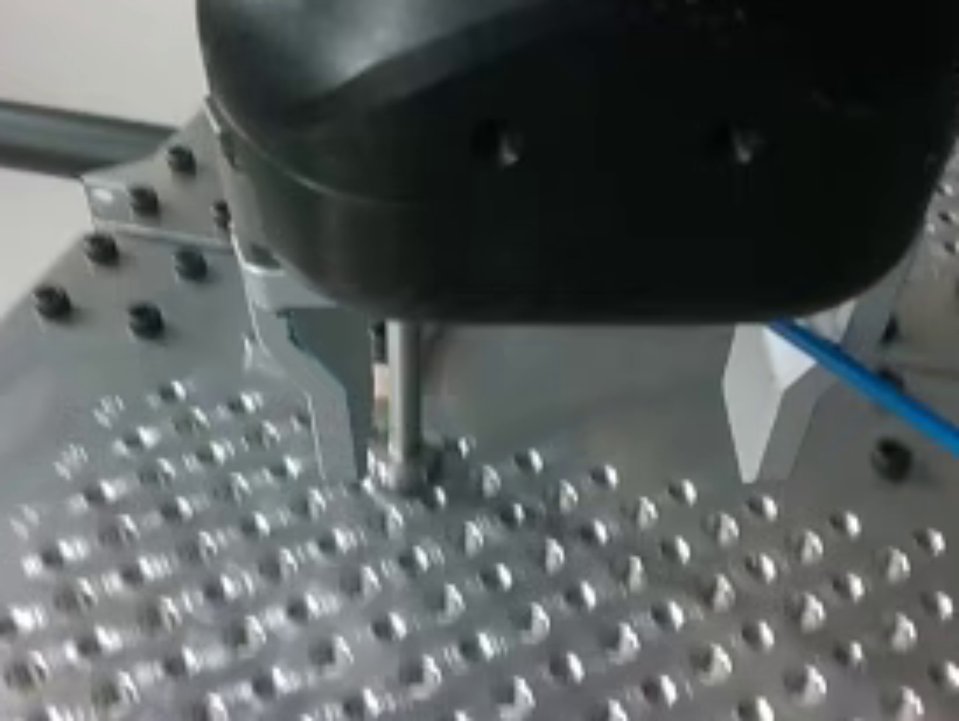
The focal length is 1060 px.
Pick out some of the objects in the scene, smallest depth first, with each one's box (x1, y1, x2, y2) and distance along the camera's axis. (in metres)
black bolt: [872, 438, 914, 483], 0.276 m
black bolt: [130, 304, 164, 340], 0.314 m
black bolt: [32, 284, 74, 322], 0.321 m
black bolt: [175, 248, 210, 280], 0.335 m
black bolt: [84, 231, 119, 266], 0.338 m
black bolt: [130, 186, 161, 217], 0.366 m

